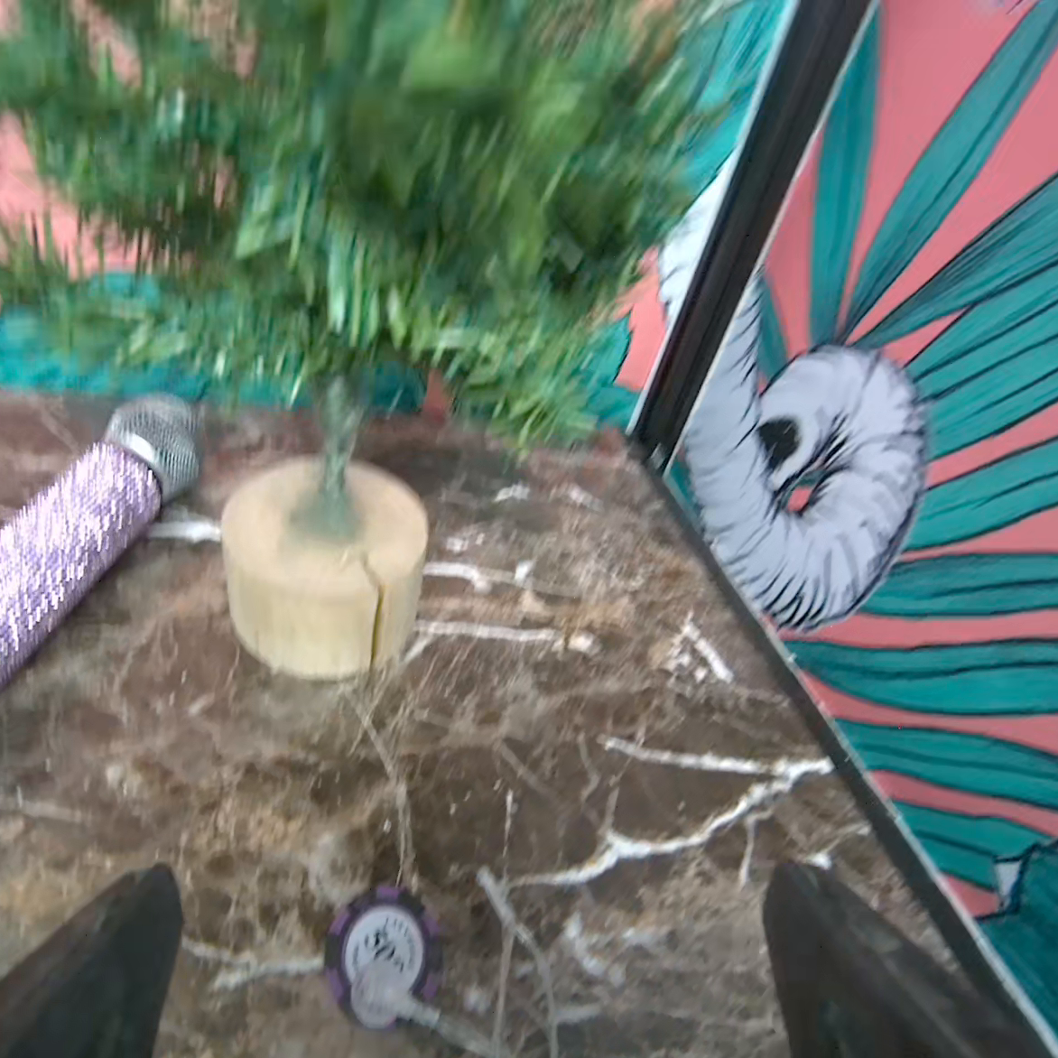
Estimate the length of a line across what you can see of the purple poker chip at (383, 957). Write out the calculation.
Real span ≈ 3.9 cm
Endpoints: (327, 980), (439, 936)
Apparent span = √((439 − 327)² + (980 − 936)²) = 120 px
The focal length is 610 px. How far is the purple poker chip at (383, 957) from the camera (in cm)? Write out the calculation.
Depth = focal length × real span ÷ apparent span = 610 × 3.9 ÷ 120 = 19.8 cm
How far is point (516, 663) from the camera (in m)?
0.311
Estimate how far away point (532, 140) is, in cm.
13.9
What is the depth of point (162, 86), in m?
0.139
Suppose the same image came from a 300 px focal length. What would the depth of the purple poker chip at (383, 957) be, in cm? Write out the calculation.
Depth = focal length × real span ÷ apparent span = 300 × 3.9 ÷ 120 = 9.8 cm
